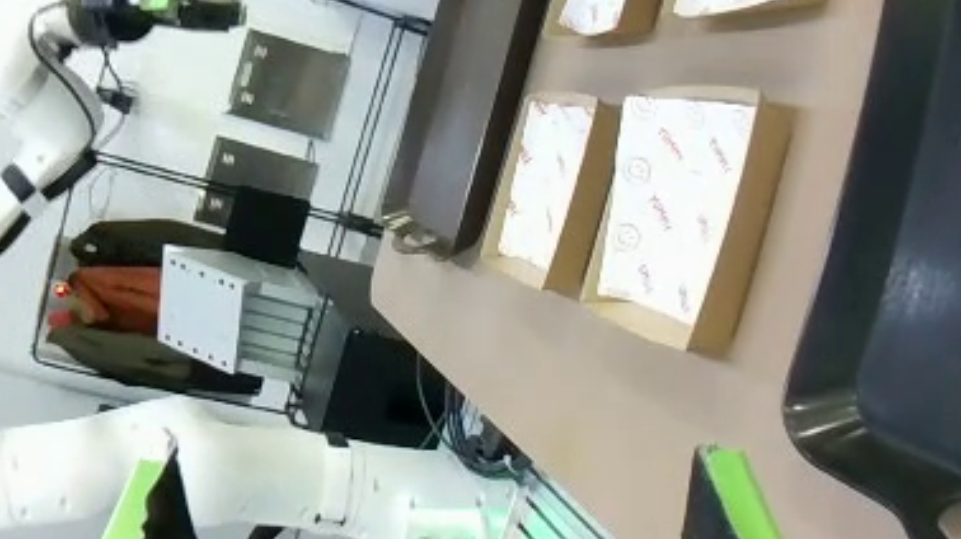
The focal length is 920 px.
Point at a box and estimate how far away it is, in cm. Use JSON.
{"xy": [710, 227], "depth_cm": 49.1}
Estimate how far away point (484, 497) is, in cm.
99.1
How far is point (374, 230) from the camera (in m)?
4.434
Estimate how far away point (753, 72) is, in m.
0.516
